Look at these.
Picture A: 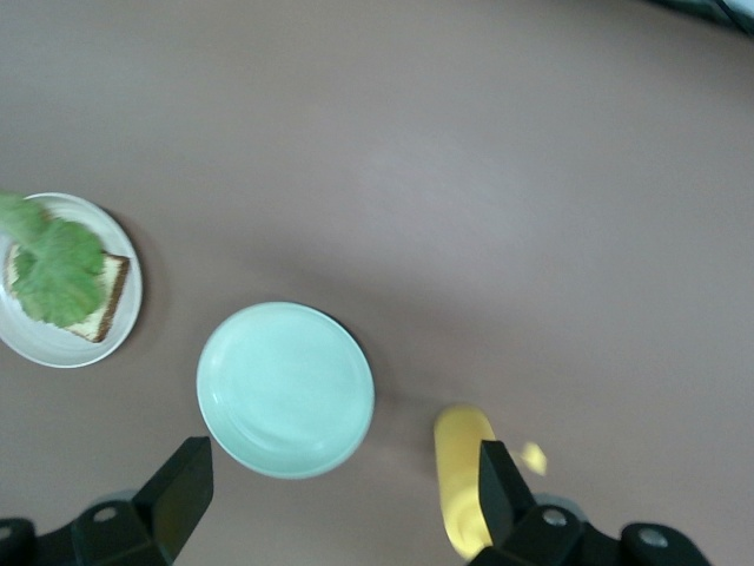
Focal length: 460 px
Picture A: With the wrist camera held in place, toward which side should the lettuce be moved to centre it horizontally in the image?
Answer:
Right.
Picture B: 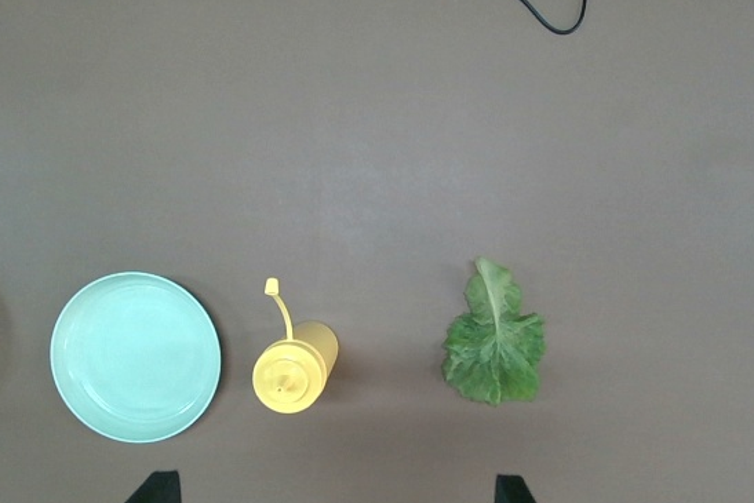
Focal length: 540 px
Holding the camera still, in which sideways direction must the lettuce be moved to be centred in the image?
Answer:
Left.
